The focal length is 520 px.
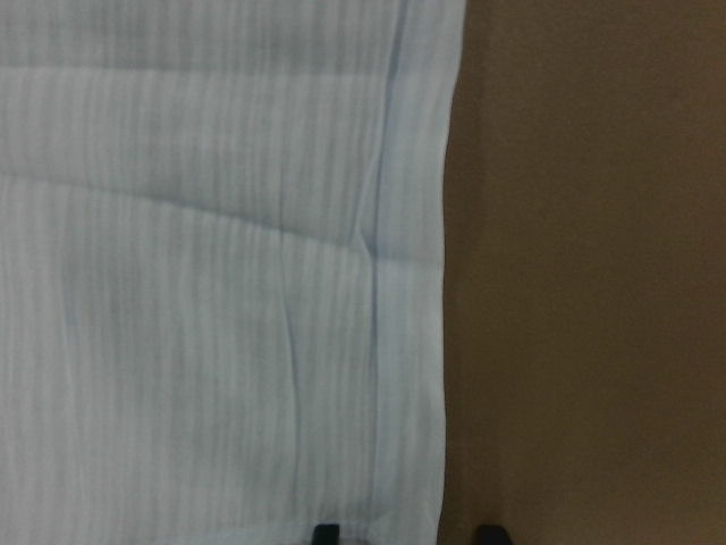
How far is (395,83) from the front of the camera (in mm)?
132

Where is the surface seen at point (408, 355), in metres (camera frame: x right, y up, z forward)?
(0.012, -0.023, 0.141)

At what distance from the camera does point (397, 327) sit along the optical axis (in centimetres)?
14.0

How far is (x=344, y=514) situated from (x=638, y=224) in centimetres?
11.2

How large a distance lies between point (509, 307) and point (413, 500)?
0.060 metres

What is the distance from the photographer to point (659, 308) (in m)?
0.139

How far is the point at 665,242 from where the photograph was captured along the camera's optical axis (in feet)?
0.450

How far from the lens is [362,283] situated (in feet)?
0.455

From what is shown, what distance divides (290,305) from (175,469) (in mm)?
57

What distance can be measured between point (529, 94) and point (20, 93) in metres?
0.130

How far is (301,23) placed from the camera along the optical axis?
0.431ft

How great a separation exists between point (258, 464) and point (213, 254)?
0.195 ft

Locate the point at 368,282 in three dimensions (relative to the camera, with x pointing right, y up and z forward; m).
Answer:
(0.001, -0.003, 0.139)

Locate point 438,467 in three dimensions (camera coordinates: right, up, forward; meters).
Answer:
(0.021, -0.054, 0.145)

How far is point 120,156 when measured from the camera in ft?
0.447

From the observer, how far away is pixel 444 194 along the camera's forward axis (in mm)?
137

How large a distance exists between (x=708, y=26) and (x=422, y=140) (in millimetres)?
76

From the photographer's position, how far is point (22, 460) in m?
0.148
